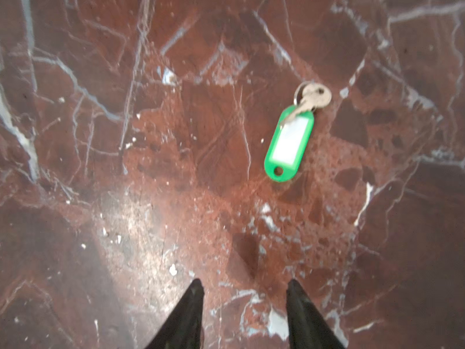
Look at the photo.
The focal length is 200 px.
Operator: Along the camera's axes, how far is it from the green tag at [291, 137] to the silver key at [316, 93] in each of left/right, up/down and forward/back?
Robot: right by 1.7 cm, up by 2.7 cm and forward by 0.3 cm
Operator: If the gripper fingers can only open to 4.4 cm, is the green tag narrow enough to fit between them? (yes/no)
Robot: yes
